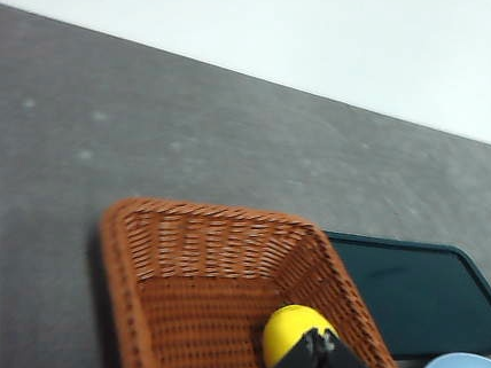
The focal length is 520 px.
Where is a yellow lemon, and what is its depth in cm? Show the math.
Position in the image: (291, 321)
Opposite edges: (262, 345), (320, 314)
Apparent size = sqrt((320 - 262)^2 + (345 - 314)^2) = 66 px
True size: about 4.8 cm
Depth = focal length * true size / apparent size = 520 * 4.8 / 66 = 37.8 cm
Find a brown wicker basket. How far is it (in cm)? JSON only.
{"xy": [200, 274], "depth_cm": 44.0}
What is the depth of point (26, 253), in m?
0.392
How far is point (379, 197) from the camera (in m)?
0.716
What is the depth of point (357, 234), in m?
0.623
